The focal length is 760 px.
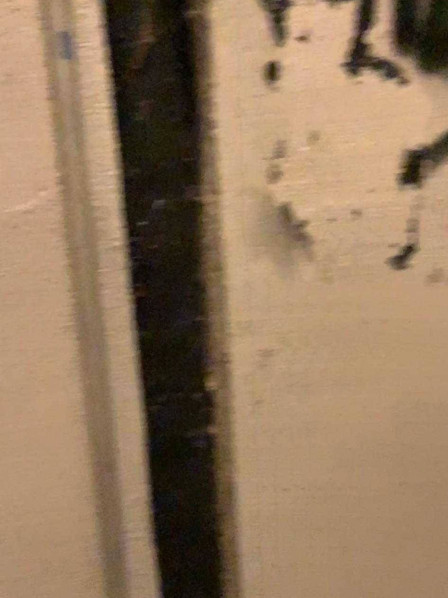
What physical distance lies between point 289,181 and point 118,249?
239mm

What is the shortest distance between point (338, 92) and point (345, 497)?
0.61m

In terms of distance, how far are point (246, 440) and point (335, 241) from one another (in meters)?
0.31

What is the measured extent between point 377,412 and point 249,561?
300mm

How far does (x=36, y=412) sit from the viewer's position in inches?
36.9

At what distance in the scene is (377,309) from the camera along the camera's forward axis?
3.63 feet

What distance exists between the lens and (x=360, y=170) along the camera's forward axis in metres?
1.05

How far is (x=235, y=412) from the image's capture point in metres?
1.06

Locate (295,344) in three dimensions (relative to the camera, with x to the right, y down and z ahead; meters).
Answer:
(0.10, 0.06, 1.07)

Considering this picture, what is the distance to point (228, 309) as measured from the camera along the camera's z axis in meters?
1.02

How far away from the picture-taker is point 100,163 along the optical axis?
35.8 inches

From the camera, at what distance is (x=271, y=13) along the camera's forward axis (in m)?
0.94

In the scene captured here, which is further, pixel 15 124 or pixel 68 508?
pixel 68 508

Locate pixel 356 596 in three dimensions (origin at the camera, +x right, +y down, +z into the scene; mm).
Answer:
(222, 499, 1244)

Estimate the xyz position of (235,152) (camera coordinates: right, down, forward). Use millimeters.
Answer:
(15, -184, 968)

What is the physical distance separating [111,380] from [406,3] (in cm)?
64

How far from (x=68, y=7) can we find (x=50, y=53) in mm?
60

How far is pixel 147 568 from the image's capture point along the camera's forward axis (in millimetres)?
1079

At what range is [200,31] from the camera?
3.05 feet
